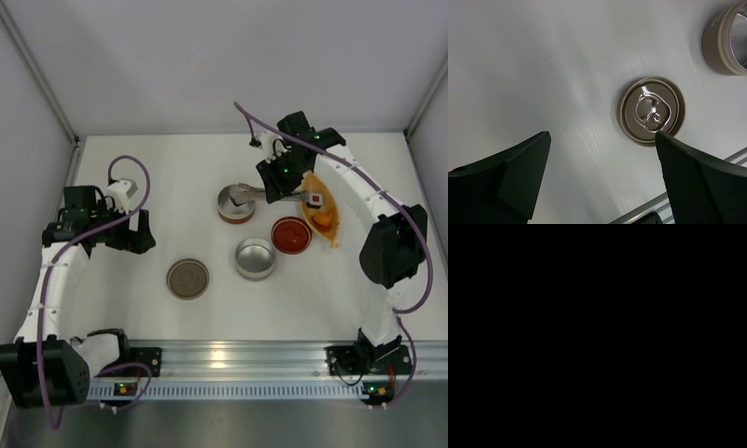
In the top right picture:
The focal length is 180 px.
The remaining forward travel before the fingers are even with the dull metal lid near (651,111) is 0.117 metres.
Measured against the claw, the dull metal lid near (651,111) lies right.
